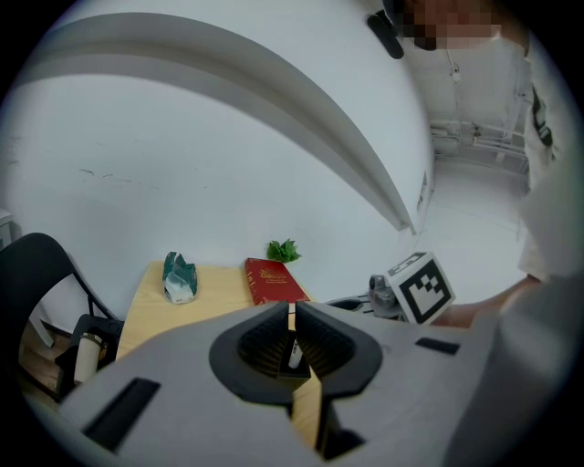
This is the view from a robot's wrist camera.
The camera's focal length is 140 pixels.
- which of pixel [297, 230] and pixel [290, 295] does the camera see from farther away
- Pixel [297, 230].
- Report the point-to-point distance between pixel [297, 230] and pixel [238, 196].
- Around 13.1 inches.
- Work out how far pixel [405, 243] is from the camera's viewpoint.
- Around 73.7 inches.
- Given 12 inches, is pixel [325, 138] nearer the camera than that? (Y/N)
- N.
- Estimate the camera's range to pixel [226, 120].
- Around 14.5 inches.
